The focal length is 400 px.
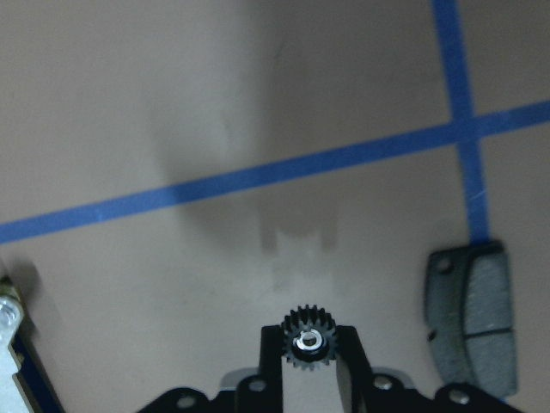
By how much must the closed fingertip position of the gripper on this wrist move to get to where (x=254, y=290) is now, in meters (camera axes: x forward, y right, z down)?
(0.037, -0.024, -0.017)

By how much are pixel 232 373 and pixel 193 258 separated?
0.228 feet

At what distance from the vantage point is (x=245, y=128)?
17.3 centimetres

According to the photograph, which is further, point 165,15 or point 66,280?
point 66,280

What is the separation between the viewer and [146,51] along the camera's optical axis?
0.536 feet

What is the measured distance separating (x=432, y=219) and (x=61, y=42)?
0.584 ft

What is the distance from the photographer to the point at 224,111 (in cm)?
17.1

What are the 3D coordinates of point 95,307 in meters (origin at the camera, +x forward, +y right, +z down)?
(0.201, -0.091, 0.050)

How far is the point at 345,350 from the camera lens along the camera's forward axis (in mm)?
134

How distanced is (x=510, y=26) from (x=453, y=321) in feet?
0.440

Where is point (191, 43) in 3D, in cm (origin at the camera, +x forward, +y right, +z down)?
(16.3, -3.5, -6.7)

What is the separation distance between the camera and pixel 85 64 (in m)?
0.164

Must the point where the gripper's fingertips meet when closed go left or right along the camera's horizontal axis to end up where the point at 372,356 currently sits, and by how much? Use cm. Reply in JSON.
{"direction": "right", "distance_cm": 3.8}

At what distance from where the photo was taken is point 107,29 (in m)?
0.161

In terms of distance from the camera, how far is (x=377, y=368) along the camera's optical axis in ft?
0.693

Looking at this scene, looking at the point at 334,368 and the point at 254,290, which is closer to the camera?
the point at 334,368

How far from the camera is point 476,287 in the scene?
7.37 inches

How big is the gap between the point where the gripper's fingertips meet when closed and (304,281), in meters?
0.042

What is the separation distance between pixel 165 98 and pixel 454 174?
13.1cm

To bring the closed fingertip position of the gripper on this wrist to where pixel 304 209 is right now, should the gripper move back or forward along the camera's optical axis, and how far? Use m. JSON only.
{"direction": "forward", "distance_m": 0.024}

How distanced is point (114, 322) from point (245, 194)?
96 mm

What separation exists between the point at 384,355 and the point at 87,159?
175 mm

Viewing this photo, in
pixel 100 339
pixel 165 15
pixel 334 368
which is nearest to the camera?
pixel 334 368

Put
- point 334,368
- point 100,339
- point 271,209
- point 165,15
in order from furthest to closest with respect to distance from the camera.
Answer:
point 100,339, point 271,209, point 165,15, point 334,368

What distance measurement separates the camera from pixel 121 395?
0.715 feet

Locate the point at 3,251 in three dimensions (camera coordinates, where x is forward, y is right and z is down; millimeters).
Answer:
(191, -132, 21)

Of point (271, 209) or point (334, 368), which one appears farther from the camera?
point (271, 209)
